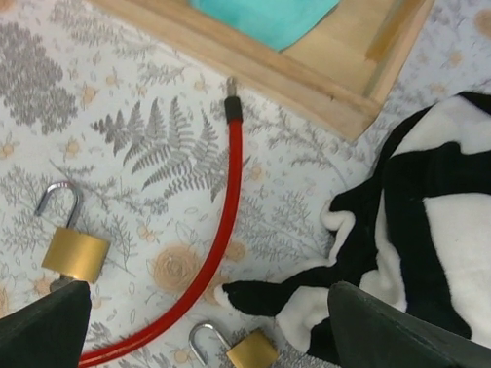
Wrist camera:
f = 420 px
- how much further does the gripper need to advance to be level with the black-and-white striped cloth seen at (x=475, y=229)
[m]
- 0.123 meters
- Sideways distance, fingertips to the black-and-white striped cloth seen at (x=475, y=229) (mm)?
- 197 millimeters right
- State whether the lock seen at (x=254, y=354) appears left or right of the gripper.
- Right
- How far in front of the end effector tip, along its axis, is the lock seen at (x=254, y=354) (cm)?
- 7.6 centimeters
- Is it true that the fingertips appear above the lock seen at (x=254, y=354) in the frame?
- Yes
